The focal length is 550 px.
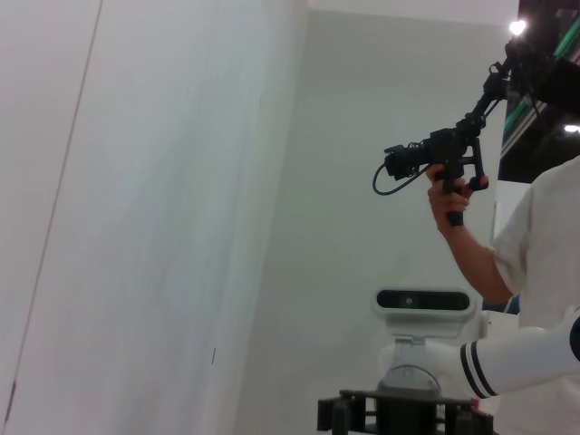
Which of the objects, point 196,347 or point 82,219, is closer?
point 82,219

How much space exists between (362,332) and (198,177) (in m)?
0.733

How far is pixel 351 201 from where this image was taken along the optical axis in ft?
5.064

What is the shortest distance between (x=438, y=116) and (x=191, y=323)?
0.914m

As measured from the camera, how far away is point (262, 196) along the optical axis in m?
1.430

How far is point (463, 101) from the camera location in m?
1.555

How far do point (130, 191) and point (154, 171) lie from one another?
69mm

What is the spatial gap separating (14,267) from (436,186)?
72.1 centimetres

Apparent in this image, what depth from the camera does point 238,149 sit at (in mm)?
1188

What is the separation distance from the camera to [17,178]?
0.555m

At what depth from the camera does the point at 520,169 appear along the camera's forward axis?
16.143ft

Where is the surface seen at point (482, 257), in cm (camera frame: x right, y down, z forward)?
(39.0, 7.5, 109.4)

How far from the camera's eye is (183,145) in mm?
911

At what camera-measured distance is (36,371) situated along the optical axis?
64.4 centimetres

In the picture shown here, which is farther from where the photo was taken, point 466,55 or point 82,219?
point 466,55

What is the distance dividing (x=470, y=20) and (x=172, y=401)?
50.90 inches

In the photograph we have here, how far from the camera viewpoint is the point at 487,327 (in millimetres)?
1616

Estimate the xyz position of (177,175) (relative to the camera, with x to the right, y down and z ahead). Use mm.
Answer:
(-177, -73, 909)

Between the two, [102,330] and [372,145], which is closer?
[102,330]

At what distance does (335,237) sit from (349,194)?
5.05 inches

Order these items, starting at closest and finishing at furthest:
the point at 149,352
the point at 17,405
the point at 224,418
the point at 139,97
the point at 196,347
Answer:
1. the point at 17,405
2. the point at 139,97
3. the point at 149,352
4. the point at 196,347
5. the point at 224,418

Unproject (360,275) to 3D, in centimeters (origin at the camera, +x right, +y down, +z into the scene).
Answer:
(20.8, 15.2, 151.9)

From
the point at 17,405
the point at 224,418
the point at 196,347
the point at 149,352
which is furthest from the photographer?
the point at 224,418
